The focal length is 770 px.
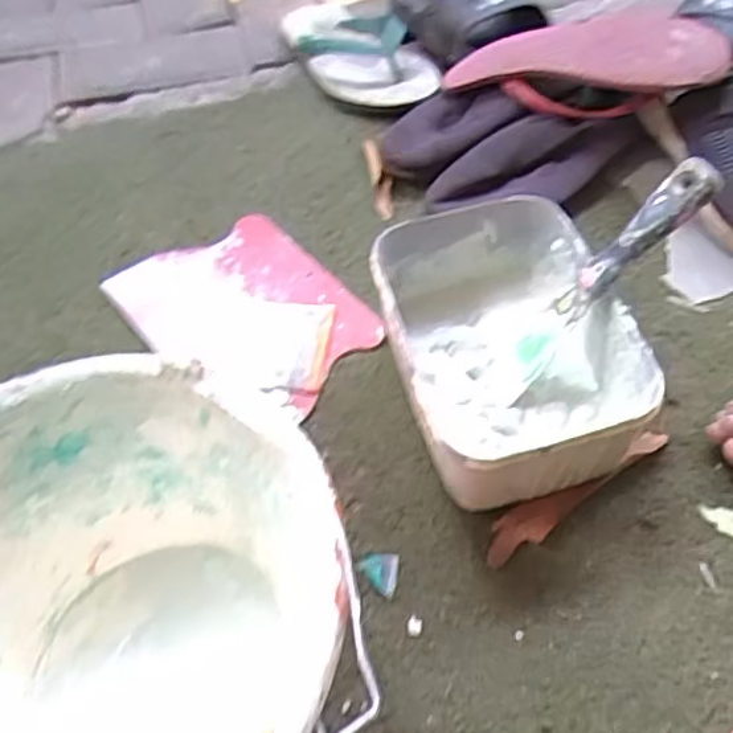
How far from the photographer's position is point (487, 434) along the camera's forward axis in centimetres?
51.3

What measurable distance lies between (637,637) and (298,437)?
0.801 ft

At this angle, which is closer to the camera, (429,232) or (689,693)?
(689,693)

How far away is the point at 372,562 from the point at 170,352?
0.222 meters

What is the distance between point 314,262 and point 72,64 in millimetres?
412

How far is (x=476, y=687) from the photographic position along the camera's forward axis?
0.439 metres

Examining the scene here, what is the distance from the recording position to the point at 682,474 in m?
0.503

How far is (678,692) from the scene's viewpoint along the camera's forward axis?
1.414ft

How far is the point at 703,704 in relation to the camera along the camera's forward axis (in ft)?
1.398

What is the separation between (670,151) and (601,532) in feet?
1.129

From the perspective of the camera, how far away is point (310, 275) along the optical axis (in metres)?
0.621

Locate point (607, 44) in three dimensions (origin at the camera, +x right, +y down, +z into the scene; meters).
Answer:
(0.197, -0.263, 0.626)

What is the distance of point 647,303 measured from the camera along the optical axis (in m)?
0.586

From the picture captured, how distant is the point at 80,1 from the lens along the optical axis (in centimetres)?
96.0

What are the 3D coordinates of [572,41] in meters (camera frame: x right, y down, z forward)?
(0.172, -0.272, 0.641)

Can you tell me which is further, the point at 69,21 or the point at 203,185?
the point at 69,21

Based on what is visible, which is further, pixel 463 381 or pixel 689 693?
pixel 463 381

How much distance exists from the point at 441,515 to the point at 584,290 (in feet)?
0.562

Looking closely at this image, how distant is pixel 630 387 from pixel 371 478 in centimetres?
17.8

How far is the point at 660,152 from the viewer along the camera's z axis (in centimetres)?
65.2

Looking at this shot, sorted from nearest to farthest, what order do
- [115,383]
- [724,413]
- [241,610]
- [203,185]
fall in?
[115,383]
[241,610]
[724,413]
[203,185]

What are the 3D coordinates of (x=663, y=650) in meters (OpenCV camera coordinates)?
(0.172, 0.165, 0.444)

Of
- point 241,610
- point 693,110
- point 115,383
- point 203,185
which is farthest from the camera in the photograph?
point 203,185
